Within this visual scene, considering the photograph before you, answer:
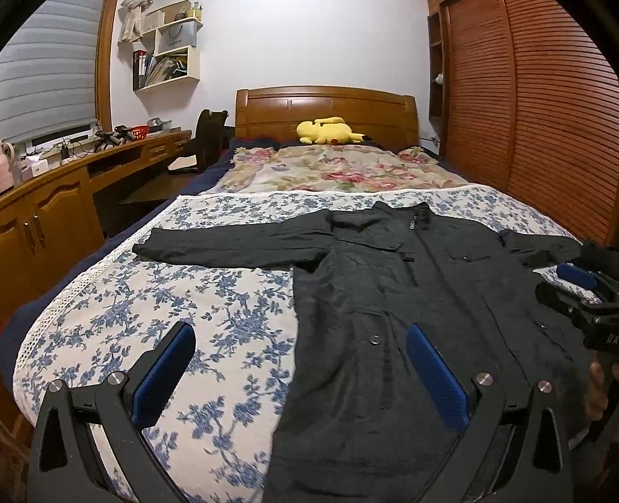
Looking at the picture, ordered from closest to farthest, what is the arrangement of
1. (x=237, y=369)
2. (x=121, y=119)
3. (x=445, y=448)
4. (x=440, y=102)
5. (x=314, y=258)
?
(x=445, y=448)
(x=237, y=369)
(x=314, y=258)
(x=121, y=119)
(x=440, y=102)

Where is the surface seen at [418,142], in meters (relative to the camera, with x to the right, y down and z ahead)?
(0.902, -0.898, 1.810)

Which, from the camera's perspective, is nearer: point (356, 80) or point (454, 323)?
point (454, 323)

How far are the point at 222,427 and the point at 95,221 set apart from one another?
112.6cm

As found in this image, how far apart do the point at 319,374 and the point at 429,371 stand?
0.480 feet

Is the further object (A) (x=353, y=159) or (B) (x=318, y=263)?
(A) (x=353, y=159)

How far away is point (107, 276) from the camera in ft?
1.23

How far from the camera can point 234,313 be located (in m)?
0.33

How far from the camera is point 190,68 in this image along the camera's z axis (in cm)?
136.7

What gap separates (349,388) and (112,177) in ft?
4.36

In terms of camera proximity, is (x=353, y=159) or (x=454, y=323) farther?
(x=353, y=159)

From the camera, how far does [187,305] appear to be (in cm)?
33.8

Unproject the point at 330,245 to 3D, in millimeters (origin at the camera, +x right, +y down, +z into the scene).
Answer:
(38, -10, 465)

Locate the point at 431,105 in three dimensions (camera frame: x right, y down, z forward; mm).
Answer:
(1029, -1215, 1679)

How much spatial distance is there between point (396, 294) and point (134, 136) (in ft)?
5.57

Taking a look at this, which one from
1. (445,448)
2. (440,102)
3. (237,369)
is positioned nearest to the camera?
(445,448)

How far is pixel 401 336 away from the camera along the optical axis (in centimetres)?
28.2

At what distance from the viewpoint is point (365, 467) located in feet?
0.44

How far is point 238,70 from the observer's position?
61.43 inches

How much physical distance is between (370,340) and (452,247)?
0.36 meters

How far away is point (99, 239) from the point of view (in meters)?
0.85

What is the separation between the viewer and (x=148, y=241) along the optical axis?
48.4 cm

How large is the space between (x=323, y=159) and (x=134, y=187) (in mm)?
1124
